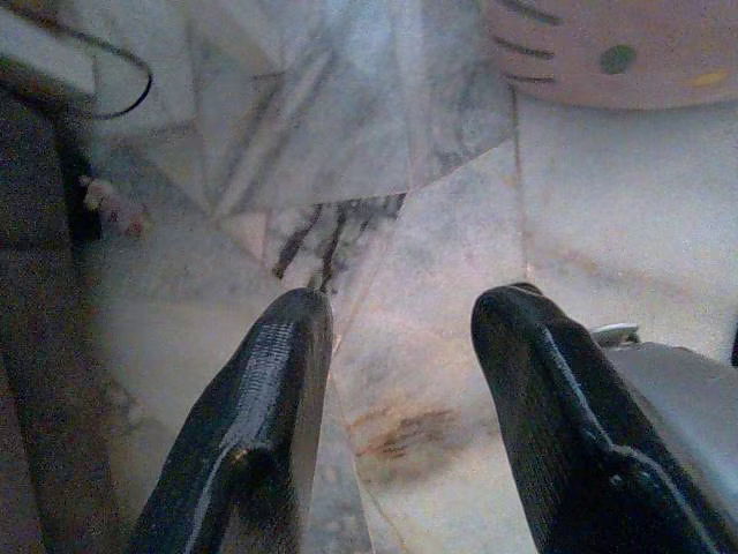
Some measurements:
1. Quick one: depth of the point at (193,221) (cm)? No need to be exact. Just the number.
71
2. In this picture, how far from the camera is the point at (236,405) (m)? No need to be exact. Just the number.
0.06
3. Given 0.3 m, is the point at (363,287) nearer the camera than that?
No
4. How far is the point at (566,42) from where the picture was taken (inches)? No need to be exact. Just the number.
19
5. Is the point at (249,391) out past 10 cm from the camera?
No
